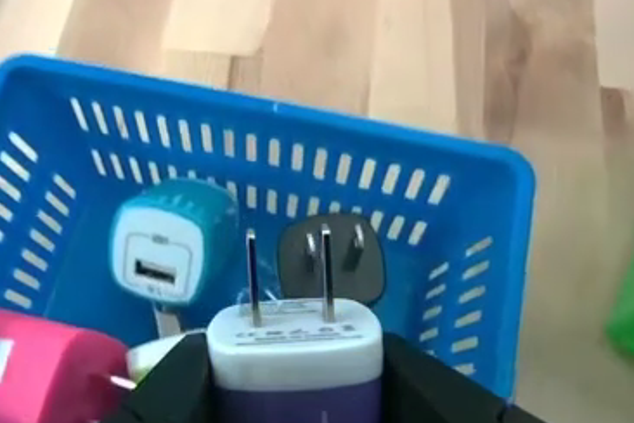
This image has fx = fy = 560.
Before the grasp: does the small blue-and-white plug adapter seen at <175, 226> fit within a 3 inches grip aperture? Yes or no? yes
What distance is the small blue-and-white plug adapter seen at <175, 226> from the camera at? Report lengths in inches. 6.1 inches
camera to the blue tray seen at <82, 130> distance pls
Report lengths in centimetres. 18.3 centimetres
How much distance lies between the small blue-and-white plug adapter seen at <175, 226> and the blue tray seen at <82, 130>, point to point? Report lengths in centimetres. 5.5 centimetres
